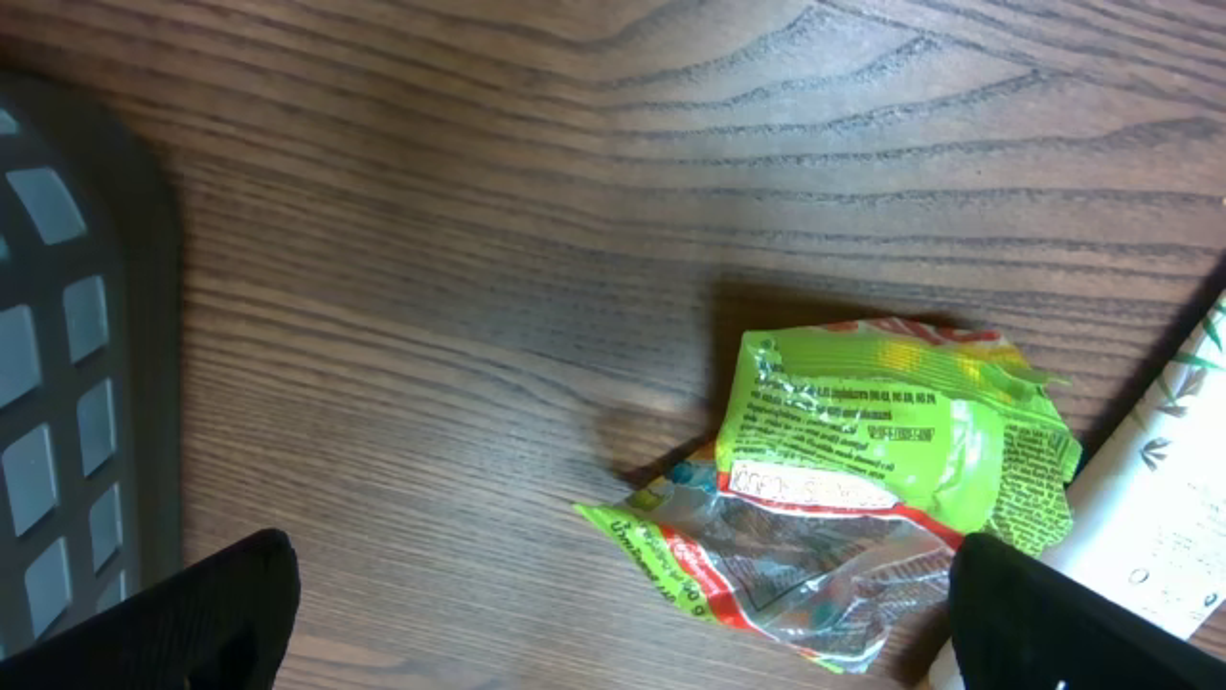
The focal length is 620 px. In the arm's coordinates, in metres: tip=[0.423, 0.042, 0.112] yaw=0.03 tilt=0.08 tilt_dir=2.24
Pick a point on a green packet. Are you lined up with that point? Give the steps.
Green packet: pixel (895, 447)
Going straight down, the gripper lands at: (632, 310)
Error right in the picture ≈ 0.070 m
Error up in the picture ≈ -0.018 m
Picture right, in the arm's axes = (cos(yaw), sin(yaw)) = (cos(0.03), sin(0.03)) = (1.000, 0.030)
Picture up, in the arm's axes = (-sin(yaw), cos(yaw)) = (-0.030, 1.000)
Move = error right × picture right + error up × picture up = 0.070 × (1.000, 0.030) + (-0.018) × (-0.030, 1.000) = (0.071, -0.016) m
Target = tip + move = (0.423, 0.042) + (0.071, -0.016) = (0.494, 0.026) m
Distance to move = √(0.071² + (-0.016)²) = 0.073 m
Lined up (within 0.02 m)? 0.073 ≥ 0.02, so no
